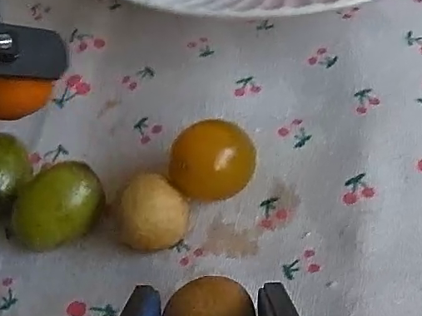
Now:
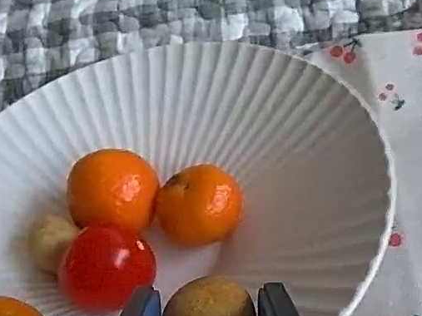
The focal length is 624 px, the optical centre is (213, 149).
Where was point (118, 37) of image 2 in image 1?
out of view
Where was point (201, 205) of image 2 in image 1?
out of view
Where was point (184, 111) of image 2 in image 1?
out of view
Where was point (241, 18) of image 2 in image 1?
out of view
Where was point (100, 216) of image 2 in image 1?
out of view
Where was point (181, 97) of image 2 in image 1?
out of view
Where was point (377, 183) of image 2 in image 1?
out of view
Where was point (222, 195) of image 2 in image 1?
out of view
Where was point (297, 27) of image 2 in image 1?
out of view
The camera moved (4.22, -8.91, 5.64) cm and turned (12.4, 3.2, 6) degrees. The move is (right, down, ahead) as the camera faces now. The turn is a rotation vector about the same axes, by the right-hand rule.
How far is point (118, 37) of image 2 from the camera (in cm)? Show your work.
Same point in image 1: out of view, so can't triangulate
Depth by eye ≈ 35.8 cm
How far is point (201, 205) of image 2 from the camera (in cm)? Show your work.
Same point in image 1: out of view, so can't triangulate
Depth by eye ≈ 25.0 cm
